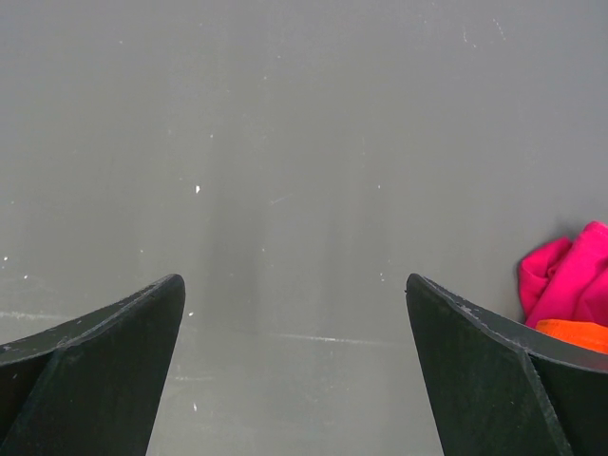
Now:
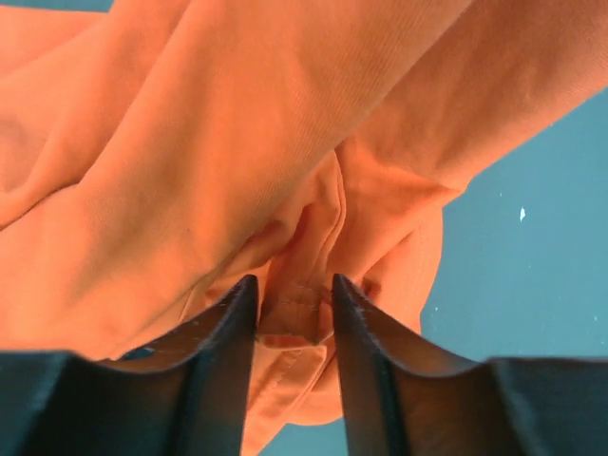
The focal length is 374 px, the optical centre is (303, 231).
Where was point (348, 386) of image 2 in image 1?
on the gripper
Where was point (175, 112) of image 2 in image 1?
out of view
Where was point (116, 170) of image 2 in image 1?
out of view
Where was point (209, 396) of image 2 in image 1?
on the gripper
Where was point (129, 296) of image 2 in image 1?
out of view
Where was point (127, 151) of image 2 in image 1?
out of view
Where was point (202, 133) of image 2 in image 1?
out of view
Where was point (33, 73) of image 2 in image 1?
out of view
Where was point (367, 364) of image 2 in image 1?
on the gripper
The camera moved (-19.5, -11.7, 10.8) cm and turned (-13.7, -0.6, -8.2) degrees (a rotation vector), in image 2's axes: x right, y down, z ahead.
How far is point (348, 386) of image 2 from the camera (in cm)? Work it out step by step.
Match in image 1: it moves with the camera, so can't triangulate
Estimated depth ~ 10.3 cm
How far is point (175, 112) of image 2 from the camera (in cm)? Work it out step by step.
Match in image 1: out of view, so can't triangulate
Estimated depth ~ 11.4 cm
